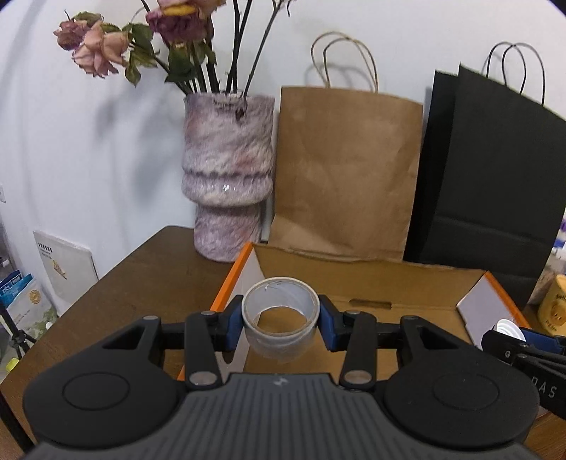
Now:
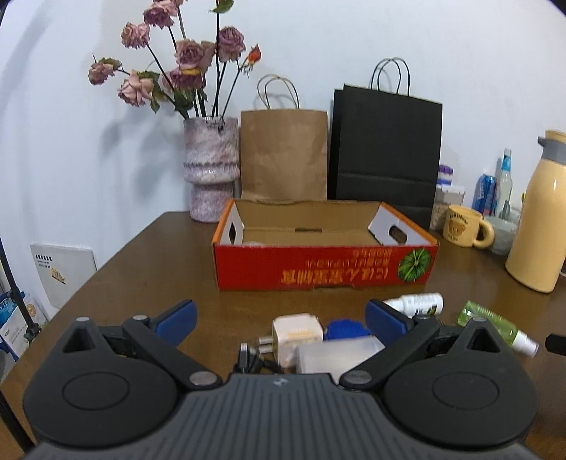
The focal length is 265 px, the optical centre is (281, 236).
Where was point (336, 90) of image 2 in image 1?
[438, 73]
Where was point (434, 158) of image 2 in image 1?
[558, 208]
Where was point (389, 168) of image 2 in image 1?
[505, 217]
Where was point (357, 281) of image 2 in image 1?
out of view
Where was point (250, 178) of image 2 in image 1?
[288, 198]
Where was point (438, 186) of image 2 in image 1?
[553, 249]
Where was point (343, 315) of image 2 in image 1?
out of view
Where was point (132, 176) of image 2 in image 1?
[130, 170]
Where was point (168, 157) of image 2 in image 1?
[174, 148]
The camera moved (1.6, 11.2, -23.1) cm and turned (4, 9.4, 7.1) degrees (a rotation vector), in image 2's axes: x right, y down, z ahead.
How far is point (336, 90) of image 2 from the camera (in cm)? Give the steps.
Same point in image 1: (438, 73)
Lens distortion: too large to triangulate
Depth ≈ 55.4 cm
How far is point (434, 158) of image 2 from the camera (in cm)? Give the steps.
Same point in image 1: (558, 208)
Lens distortion: too large to triangulate
Depth ≈ 53.1 cm
